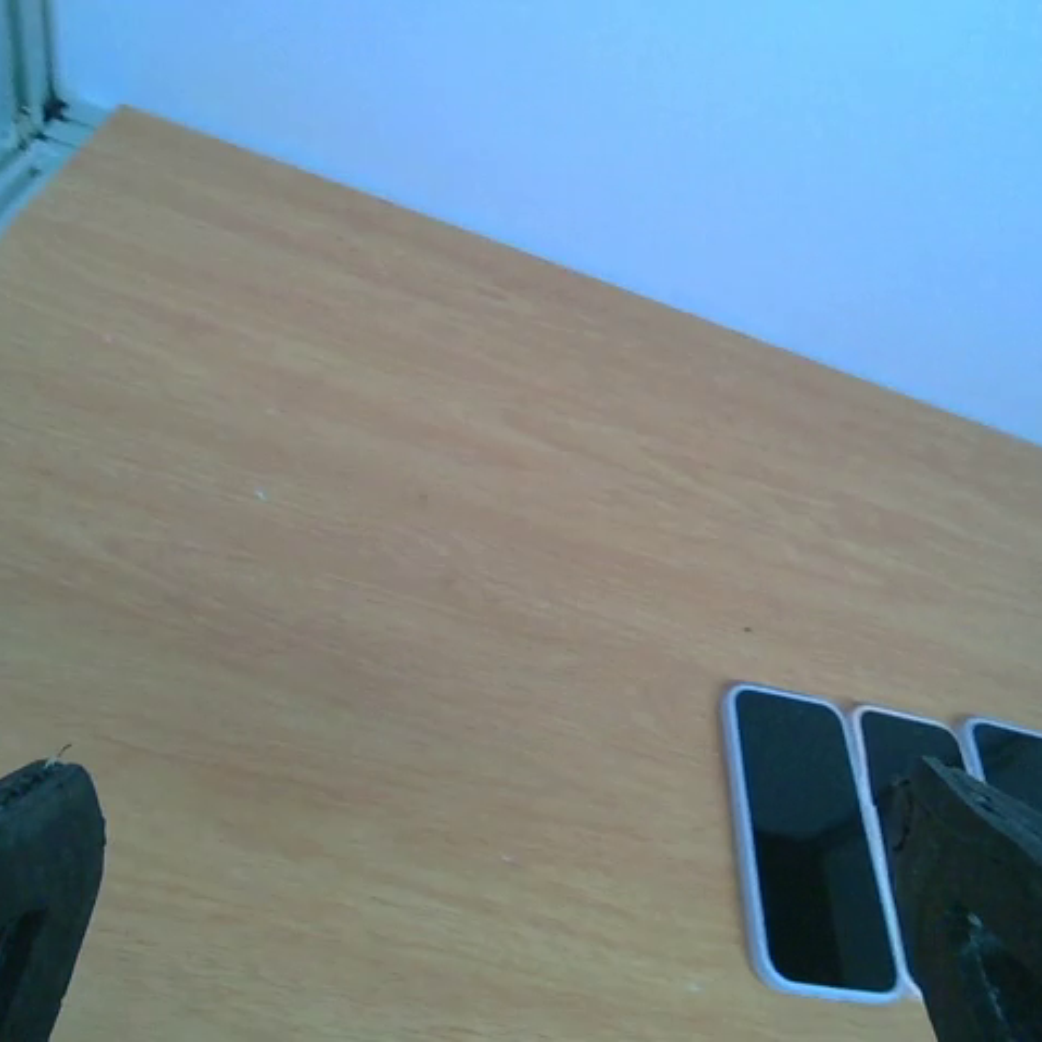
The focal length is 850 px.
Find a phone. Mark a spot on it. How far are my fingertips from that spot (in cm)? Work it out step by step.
Where the fingertips would meet: at (495, 815), depth ≈ 9.5 cm
Phone: at (823, 923), depth ≈ 40.1 cm
Forward = object depth - fingertip depth = 40.1 - 9.5 = 30.6 cm
Right of the fingertips ≈ 15.8 cm
Down from the fingertips ≈ 16.1 cm
Distance = √(forward² + right² + down²) = √(30.6² + 15.8² + 16.1²) = 38.0 cm
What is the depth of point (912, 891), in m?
0.089
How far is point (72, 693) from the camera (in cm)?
35.8
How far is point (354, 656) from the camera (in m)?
0.410
